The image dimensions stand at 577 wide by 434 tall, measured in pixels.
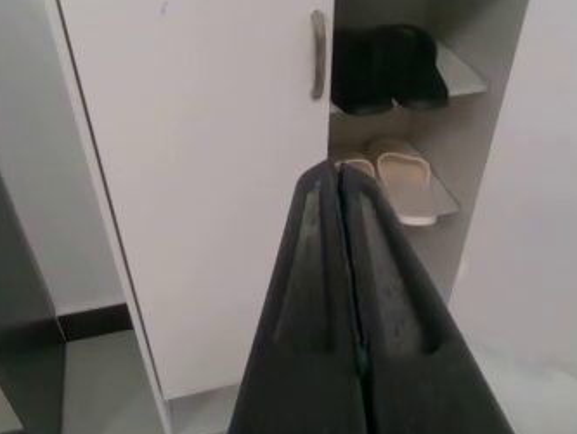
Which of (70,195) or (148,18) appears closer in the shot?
(148,18)

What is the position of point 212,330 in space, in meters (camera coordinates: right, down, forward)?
(-0.102, 0.149, 0.765)

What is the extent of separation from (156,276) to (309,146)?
0.235m

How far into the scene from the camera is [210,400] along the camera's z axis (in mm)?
968

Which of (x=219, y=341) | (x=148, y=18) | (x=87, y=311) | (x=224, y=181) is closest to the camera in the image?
(x=148, y=18)

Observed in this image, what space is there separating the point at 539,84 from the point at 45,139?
64.8 cm

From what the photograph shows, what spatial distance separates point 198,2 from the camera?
48.5 centimetres

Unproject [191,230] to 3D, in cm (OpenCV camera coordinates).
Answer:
(-10.9, 1.4, 64.4)

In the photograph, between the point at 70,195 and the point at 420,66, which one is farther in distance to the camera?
the point at 70,195

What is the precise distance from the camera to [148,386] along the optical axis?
1022 mm

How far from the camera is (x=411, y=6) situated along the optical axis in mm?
829

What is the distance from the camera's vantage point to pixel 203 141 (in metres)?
0.573

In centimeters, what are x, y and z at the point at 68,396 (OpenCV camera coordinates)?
(-38.2, 31.0, 100.8)

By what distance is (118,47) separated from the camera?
49.2 centimetres

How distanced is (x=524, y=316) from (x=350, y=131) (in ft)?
1.256

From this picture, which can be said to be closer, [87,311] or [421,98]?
[421,98]

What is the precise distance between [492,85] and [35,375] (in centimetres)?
75.1

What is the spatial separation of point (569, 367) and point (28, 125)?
0.842 m

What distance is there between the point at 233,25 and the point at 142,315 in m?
0.375

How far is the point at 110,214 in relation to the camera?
1.965ft

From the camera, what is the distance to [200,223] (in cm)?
64.1

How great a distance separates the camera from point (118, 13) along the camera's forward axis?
473 mm

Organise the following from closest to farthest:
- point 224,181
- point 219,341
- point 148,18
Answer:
point 148,18 → point 224,181 → point 219,341
